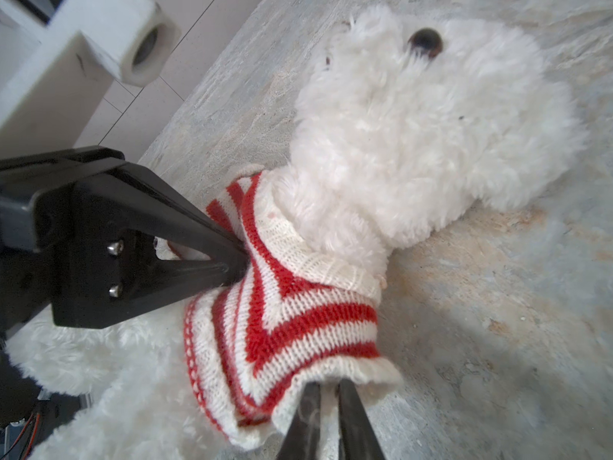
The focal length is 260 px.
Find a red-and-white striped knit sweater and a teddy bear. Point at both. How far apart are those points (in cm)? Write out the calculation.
Red-and-white striped knit sweater: pixel (277, 332), depth ≈ 10.1 cm
Teddy bear: pixel (435, 123), depth ≈ 11.5 cm
Offset in the image plane ≈ 10.7 cm
Depth offset = 11.5 - 10.1 = 1.4 cm
Distance = √(offset in the image plane² + depth offset²) = √(10.7² + 1.4²) = 10.8 cm
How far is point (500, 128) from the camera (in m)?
0.113
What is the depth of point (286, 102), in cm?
31.6
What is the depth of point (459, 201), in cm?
13.0
